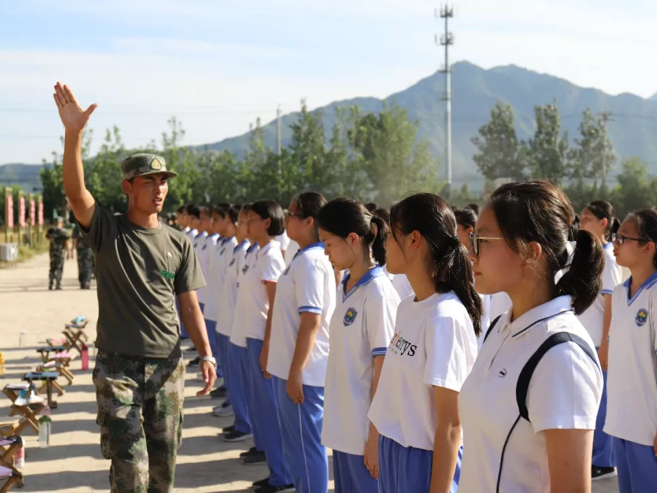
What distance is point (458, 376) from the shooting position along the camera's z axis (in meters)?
2.92

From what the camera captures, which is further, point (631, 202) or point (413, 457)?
point (631, 202)

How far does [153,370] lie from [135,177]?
1.01 m

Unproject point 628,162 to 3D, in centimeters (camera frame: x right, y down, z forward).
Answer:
(2215, -619, 6137)

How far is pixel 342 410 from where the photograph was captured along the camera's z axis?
12.9 feet

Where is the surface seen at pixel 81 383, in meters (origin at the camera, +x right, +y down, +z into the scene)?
(-3.13, 1.73, 10.57)

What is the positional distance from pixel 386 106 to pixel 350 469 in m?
54.4

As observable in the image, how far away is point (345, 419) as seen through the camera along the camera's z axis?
389cm

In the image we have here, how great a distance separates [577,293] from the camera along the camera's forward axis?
7.10 feet

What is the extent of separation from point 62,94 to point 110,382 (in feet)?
4.69

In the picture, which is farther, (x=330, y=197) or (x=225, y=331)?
(x=330, y=197)

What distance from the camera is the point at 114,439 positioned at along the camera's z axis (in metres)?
4.15

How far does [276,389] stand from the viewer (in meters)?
5.34

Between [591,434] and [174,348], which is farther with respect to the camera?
[174,348]

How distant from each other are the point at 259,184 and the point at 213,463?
44.4 meters

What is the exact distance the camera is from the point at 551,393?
6.49 ft

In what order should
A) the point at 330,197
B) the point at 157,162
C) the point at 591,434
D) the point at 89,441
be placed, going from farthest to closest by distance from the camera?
the point at 330,197 > the point at 89,441 > the point at 157,162 > the point at 591,434

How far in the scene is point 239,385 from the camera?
300 inches

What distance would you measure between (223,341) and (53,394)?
8.62 feet

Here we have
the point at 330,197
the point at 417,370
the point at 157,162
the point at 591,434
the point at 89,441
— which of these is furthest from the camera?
the point at 330,197

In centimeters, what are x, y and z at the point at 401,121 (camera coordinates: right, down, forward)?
(487, -834, 5562)

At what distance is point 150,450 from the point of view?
440cm

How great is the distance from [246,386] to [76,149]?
3472 mm
